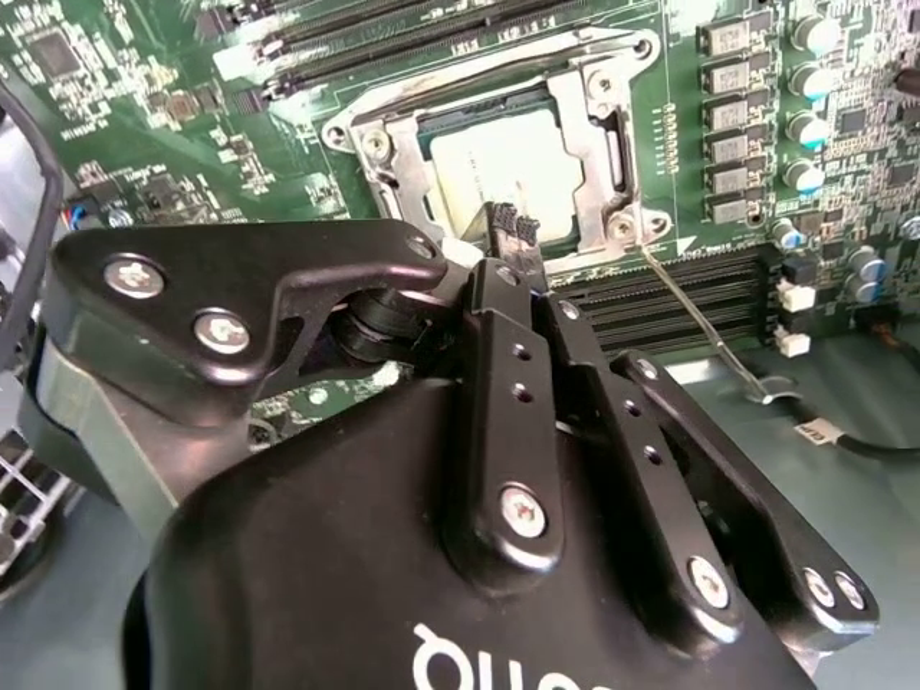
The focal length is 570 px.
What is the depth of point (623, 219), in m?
0.188
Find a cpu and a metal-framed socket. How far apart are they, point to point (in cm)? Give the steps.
Cpu: pixel (496, 161), depth ≈ 17.7 cm
Metal-framed socket: pixel (597, 135), depth ≈ 17.2 cm
Offset across the image ≈ 3.1 cm
Depth offset = 17.7 - 17.2 = 0.5 cm
Straight-line distance = √(offset across the image² + depth offset²) = √(3.1² + 0.5²) = 3.1 cm
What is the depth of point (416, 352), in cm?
12.0
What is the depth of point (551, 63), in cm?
16.5
